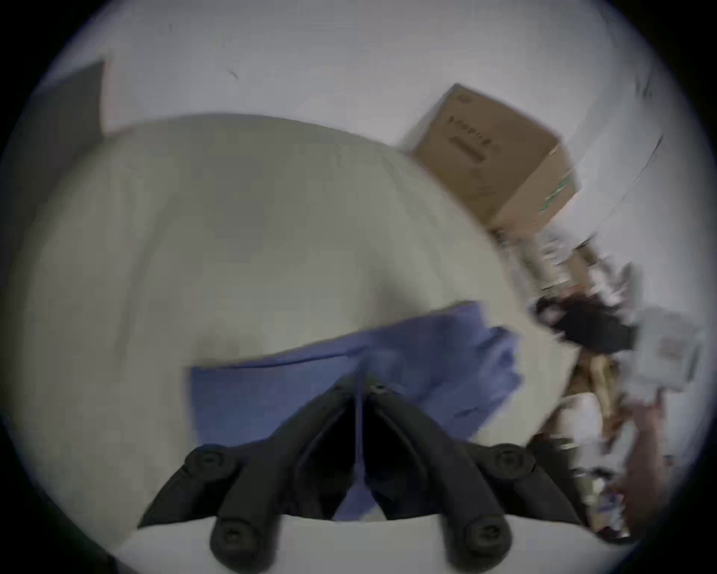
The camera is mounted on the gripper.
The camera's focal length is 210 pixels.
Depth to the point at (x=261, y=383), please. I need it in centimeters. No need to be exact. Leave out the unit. 18
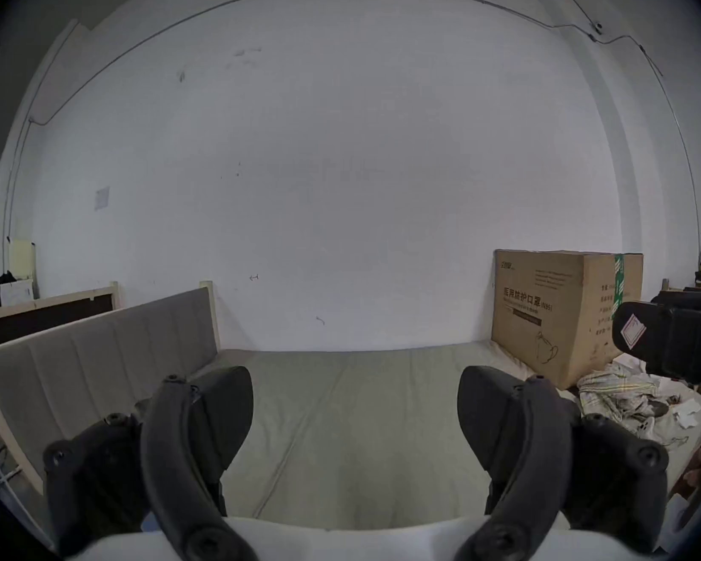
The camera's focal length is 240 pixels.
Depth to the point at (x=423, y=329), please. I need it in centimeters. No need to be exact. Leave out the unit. 117
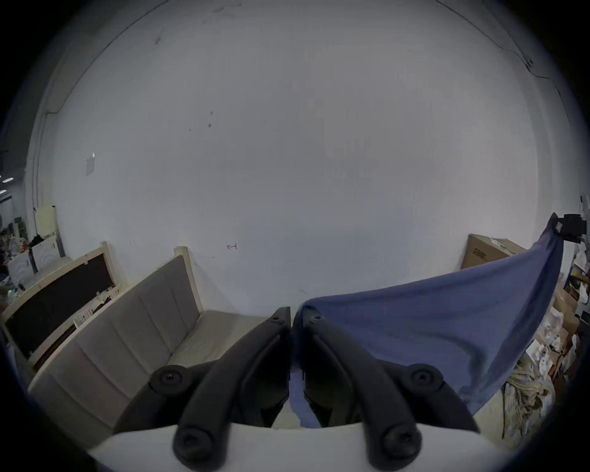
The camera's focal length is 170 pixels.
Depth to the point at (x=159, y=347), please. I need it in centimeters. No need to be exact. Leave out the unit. 47
